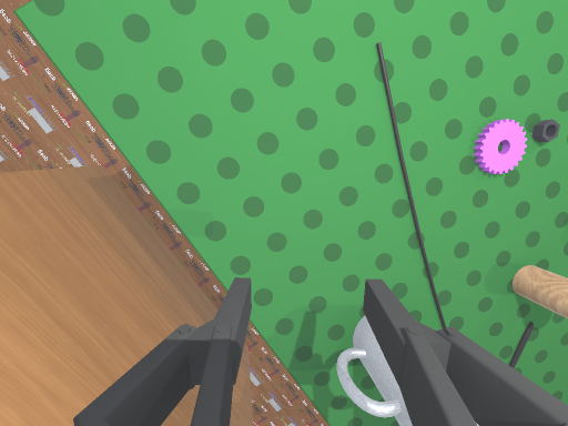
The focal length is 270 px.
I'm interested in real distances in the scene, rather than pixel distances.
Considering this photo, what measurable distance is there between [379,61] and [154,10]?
0.188 metres

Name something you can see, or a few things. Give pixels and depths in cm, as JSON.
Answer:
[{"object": "nut", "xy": [546, 131], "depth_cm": 28.5}, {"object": "gear", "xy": [492, 142], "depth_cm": 26.9}, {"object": "cylinder", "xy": [543, 288], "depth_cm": 29.0}]

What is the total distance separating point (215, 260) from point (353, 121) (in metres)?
0.181

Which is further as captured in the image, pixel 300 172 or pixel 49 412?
pixel 49 412

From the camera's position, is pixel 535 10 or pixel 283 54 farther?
pixel 535 10

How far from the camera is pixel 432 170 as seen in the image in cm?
27.3

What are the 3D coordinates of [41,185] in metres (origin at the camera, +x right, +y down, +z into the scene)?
(-0.462, -0.052, 0.517)

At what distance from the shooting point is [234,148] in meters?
0.237

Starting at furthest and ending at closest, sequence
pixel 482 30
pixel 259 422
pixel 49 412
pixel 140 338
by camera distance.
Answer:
pixel 259 422
pixel 140 338
pixel 49 412
pixel 482 30

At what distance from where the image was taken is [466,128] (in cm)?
27.0

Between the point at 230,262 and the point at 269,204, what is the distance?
66 mm

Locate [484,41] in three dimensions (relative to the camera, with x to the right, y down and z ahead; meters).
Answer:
(0.188, -0.161, 0.255)

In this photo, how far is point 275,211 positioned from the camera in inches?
10.03

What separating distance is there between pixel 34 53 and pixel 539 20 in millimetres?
1030

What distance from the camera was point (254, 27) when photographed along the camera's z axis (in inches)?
8.67

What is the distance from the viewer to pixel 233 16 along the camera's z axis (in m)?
0.216

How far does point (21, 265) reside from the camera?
1.275 feet

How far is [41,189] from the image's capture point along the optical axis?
1.679 ft
